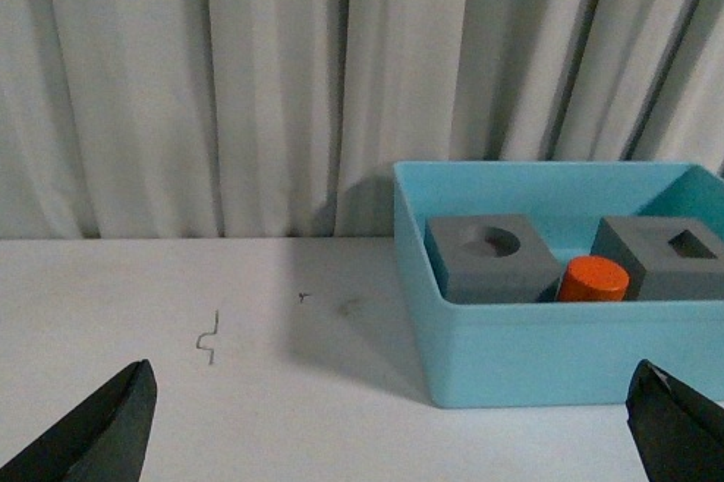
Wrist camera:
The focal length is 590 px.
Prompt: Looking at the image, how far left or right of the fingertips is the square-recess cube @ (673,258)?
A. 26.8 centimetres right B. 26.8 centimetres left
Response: A

